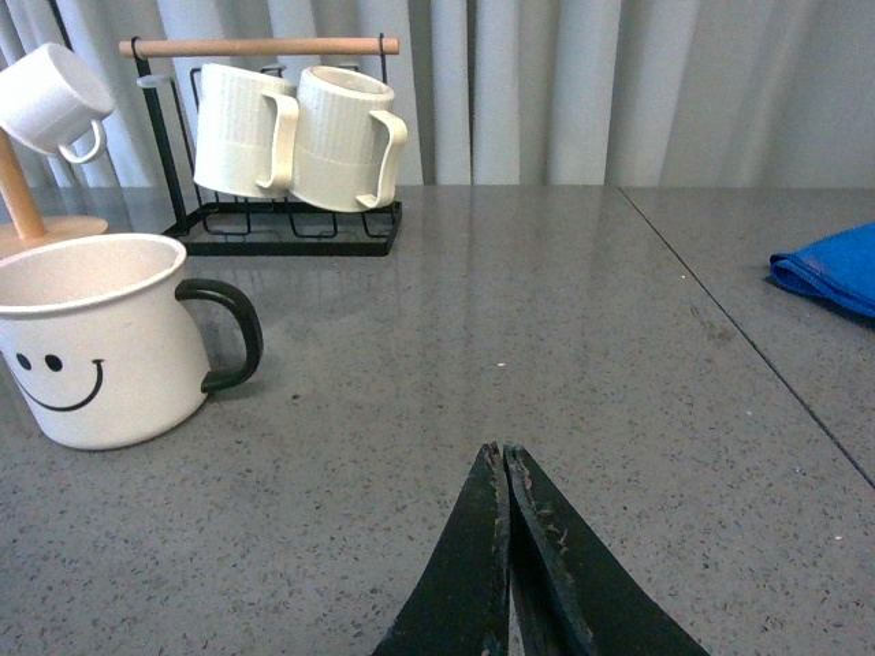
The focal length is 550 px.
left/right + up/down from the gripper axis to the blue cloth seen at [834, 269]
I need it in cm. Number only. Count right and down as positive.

(29, 9)

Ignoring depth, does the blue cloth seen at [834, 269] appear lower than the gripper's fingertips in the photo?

no

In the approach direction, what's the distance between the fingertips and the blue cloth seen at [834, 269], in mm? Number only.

307

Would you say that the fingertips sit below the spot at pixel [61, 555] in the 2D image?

no

